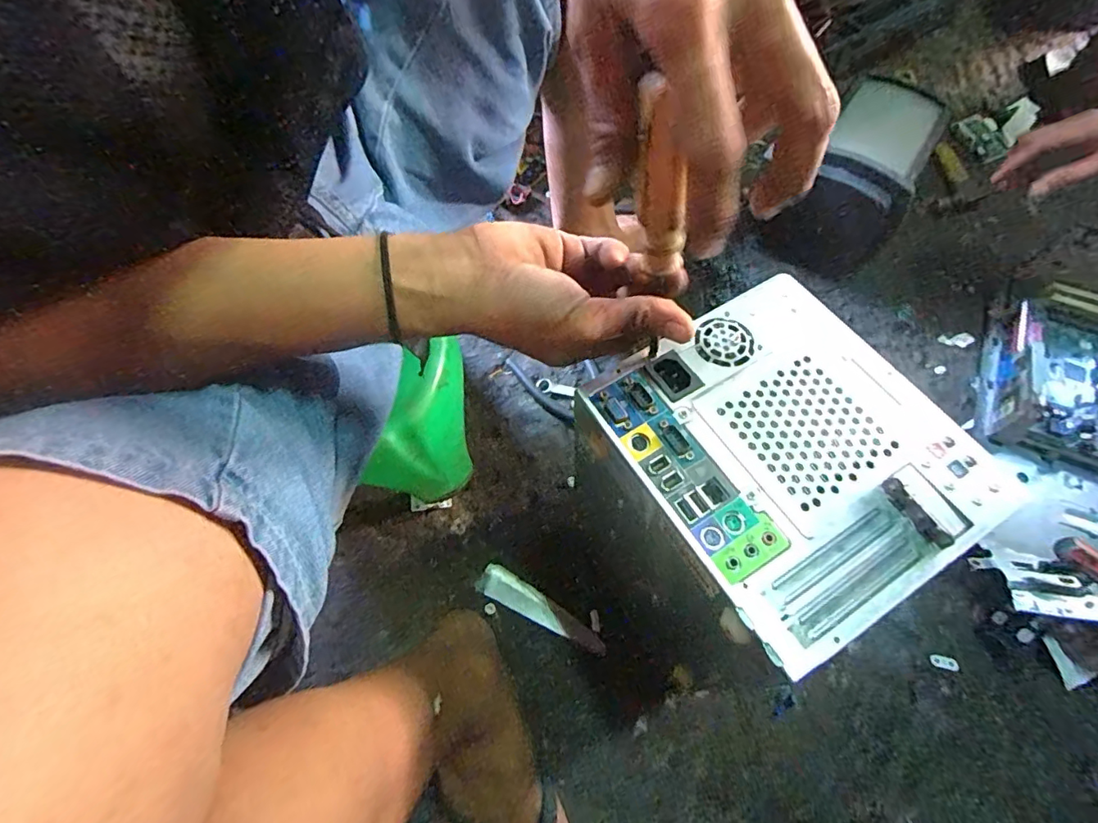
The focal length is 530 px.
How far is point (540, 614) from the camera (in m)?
0.55
